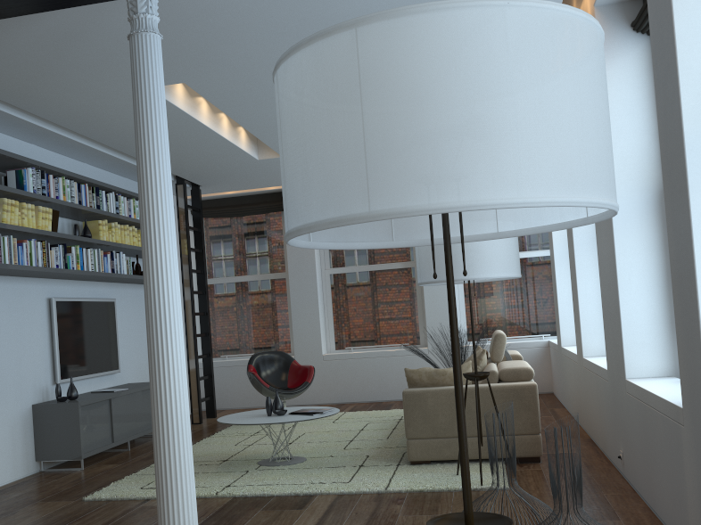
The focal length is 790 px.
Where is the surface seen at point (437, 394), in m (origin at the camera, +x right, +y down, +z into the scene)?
(0.66, 1.00, 5.98)

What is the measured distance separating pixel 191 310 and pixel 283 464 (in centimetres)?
370

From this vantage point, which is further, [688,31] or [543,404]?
[543,404]

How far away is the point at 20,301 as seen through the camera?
6.84 meters

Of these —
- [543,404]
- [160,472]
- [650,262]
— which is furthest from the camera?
[543,404]

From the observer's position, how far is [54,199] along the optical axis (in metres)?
6.82

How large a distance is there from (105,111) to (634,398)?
4.54 meters

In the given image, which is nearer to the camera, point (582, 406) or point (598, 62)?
point (598, 62)

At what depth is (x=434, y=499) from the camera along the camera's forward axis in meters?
4.93

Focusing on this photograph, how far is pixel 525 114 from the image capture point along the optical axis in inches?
55.3

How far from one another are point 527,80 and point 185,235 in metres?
8.53

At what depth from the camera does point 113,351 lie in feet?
27.5

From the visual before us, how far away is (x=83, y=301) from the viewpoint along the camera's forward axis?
7.83m

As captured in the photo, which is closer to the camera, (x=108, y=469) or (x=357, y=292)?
(x=108, y=469)

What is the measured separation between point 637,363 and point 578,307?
82.0 inches

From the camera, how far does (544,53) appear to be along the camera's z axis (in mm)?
1431

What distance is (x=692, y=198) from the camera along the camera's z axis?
3.20 m

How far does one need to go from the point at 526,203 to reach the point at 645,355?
152 inches

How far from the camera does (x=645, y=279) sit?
16.1ft

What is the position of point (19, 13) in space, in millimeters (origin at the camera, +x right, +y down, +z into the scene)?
(-1736, -1304, 4123)

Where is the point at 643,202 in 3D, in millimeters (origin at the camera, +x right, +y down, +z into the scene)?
(1789, -363, 4947)

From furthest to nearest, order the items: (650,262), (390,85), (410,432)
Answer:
(410,432), (650,262), (390,85)

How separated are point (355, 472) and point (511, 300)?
17.7ft
